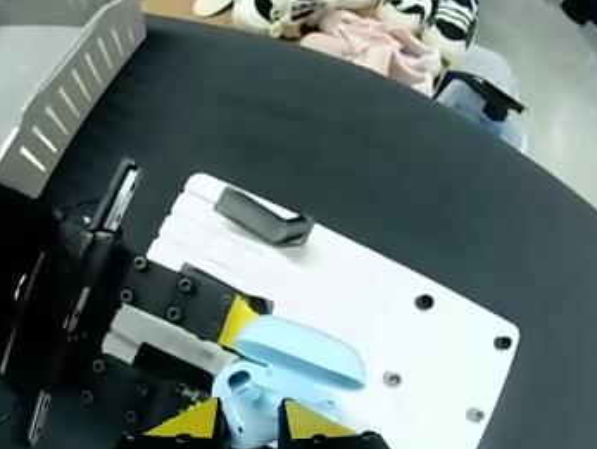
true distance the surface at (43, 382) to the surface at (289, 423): 10.0 cm
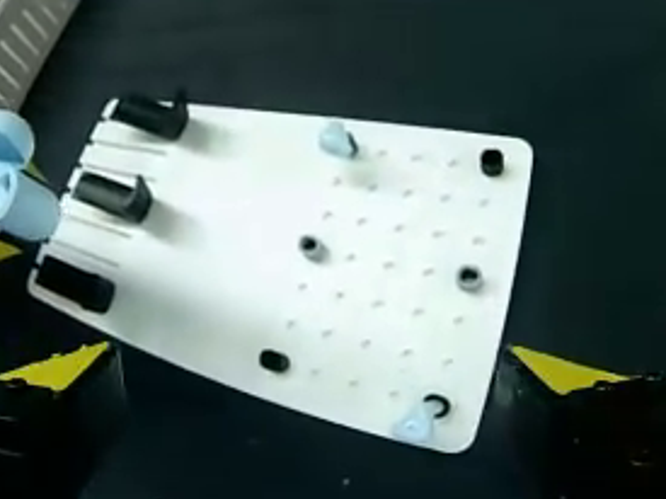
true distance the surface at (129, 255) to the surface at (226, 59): 15.6 cm
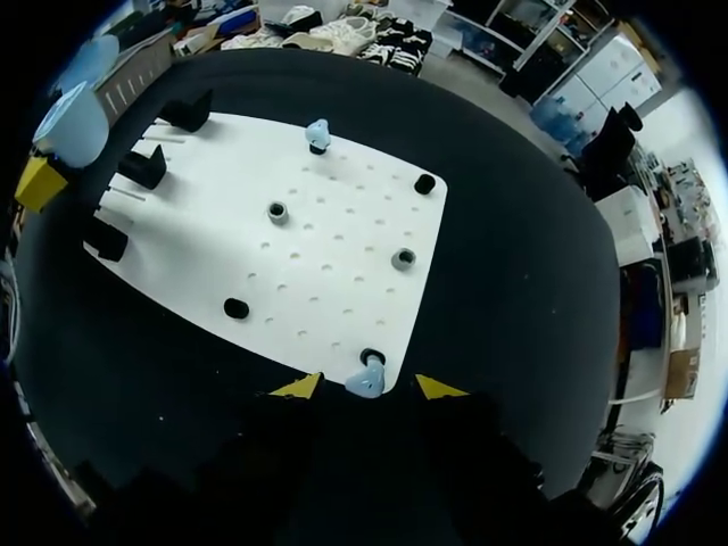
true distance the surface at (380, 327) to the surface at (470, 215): 11.8 cm
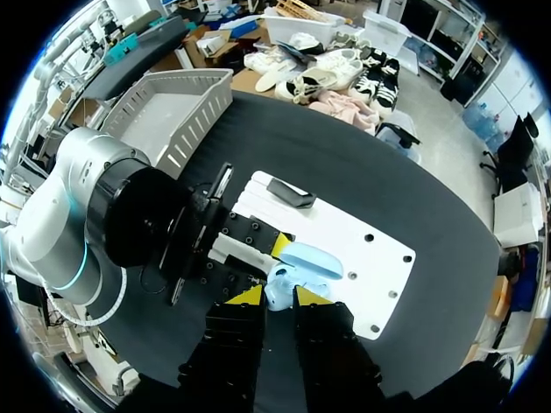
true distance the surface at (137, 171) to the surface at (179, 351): 32.6 cm
